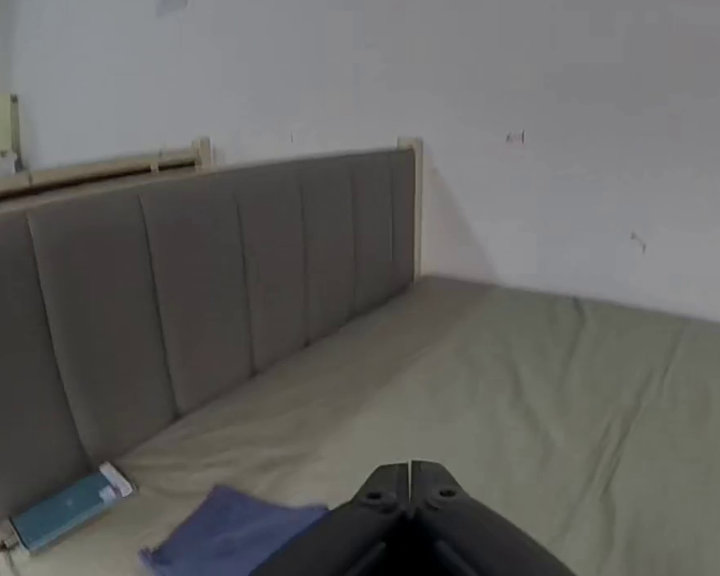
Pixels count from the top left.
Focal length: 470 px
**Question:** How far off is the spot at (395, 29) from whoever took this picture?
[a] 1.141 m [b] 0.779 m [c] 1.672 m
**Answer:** a

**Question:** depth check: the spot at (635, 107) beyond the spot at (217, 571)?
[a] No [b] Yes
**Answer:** b

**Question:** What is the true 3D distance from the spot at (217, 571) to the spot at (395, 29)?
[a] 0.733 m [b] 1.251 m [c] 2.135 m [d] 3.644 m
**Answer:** b

